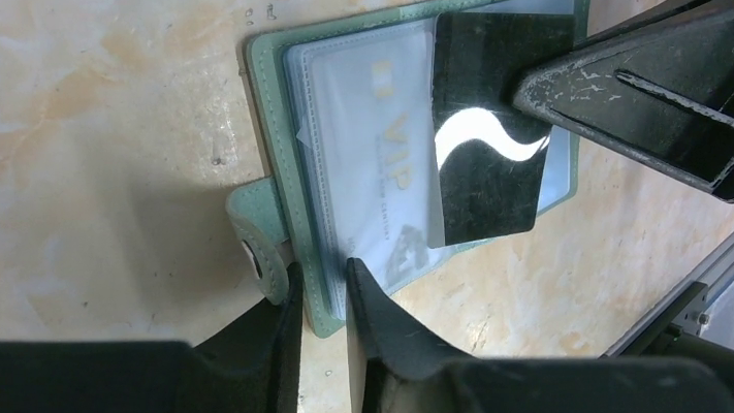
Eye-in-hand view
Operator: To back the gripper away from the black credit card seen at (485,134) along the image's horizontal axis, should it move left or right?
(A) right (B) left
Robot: (B) left
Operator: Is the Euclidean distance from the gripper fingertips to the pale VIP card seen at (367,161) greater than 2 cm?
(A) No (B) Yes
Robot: (B) Yes
